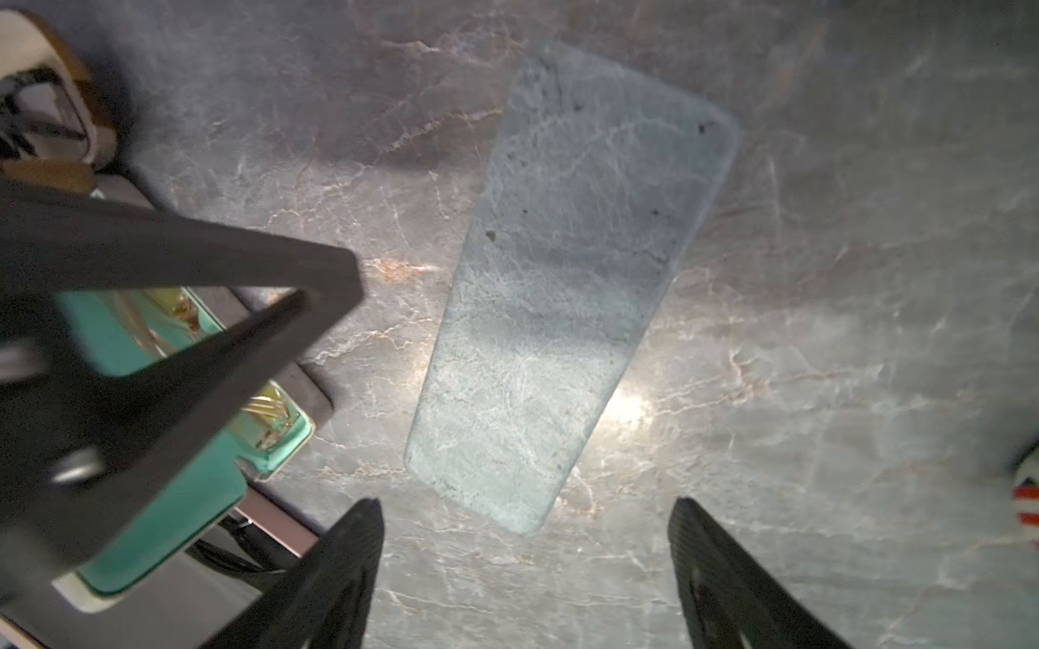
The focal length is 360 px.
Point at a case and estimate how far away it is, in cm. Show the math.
Pixel: (561, 292)
Endpoints: (463, 243), (644, 333)
Span in the image = √((644 − 463)² + (333 − 243)²) = 202 px
Physical span ≈ 8.3 cm
Distance from the camera = focal length × physical span / span in the image = 360 × 8.3 / 202 = 14.8 cm
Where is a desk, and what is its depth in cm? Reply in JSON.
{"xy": [843, 337], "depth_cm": 13.4}
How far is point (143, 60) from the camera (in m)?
0.16
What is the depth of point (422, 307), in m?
0.17
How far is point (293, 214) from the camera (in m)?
0.17
